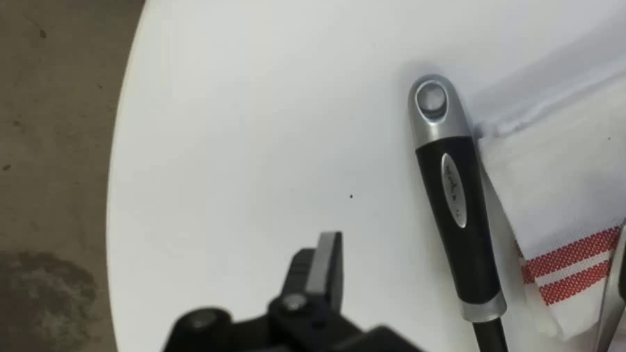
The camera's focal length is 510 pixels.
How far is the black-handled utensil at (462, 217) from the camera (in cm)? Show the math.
True size ≈ 2.5 cm
Edge pixels: (436, 224), (485, 212)
Size in pixels = √((485 - 436)² + (224 - 212)²) = 50 px
Depth = focal length · true size / size in pixels = 510 · 2.5 / 50 = 25.5 cm
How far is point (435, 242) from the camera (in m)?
0.291
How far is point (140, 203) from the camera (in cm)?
30.4
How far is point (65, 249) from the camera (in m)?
1.258
